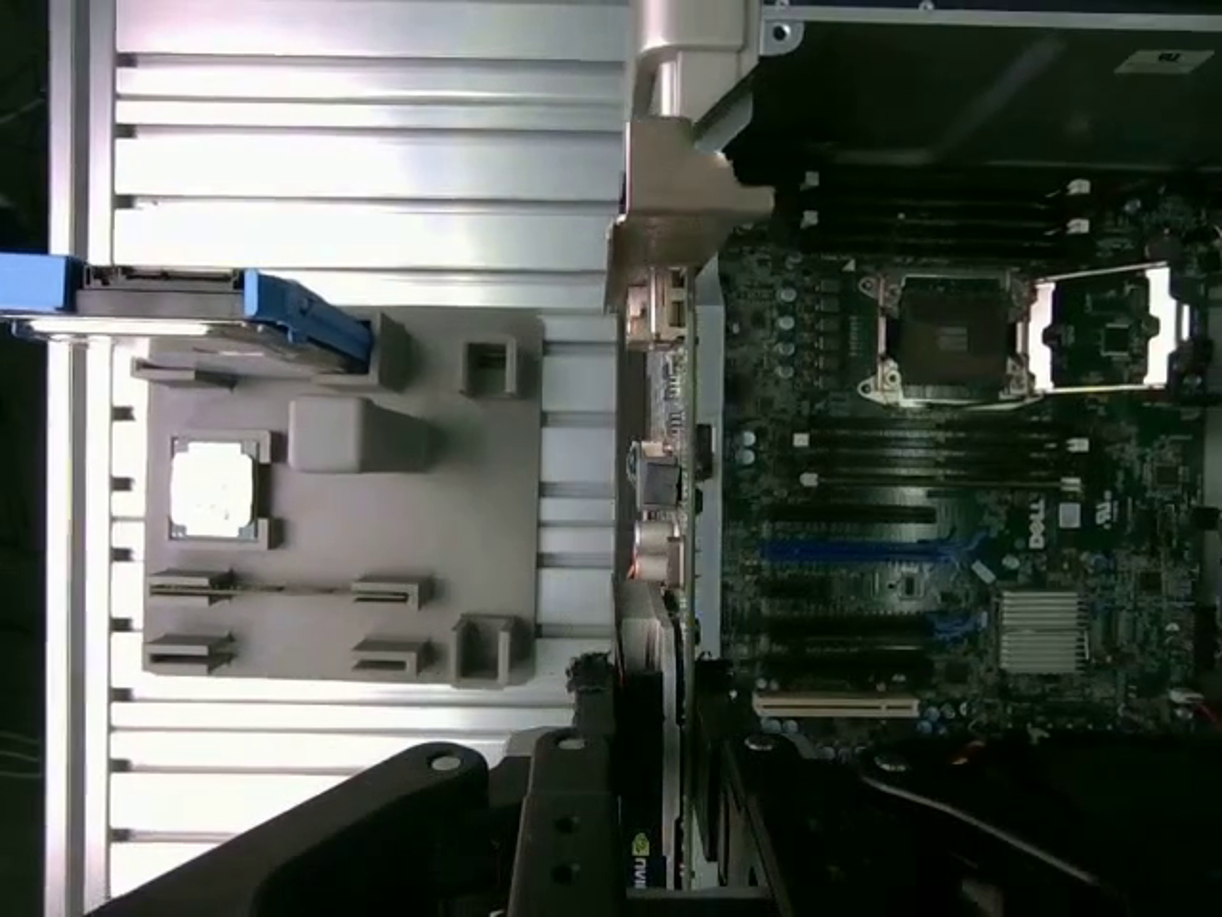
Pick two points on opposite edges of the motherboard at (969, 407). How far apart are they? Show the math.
True size: about 29.4 cm
Edges: (967, 729), (971, 189)
Size in the image = sqrt((971 - 967)^2 + (729 - 189)^2) = 540 px
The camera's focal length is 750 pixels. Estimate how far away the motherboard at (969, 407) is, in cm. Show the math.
Depth = focal length * true size / size in the image = 750 * 29.4 / 540 = 40.8 cm
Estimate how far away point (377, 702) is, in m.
0.423
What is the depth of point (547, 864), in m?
0.076
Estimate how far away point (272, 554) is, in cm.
41.6
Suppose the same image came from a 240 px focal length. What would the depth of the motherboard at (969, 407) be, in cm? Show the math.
Depth = focal length * true size / size in the image = 240 * 29.4 / 540 = 13.1 cm
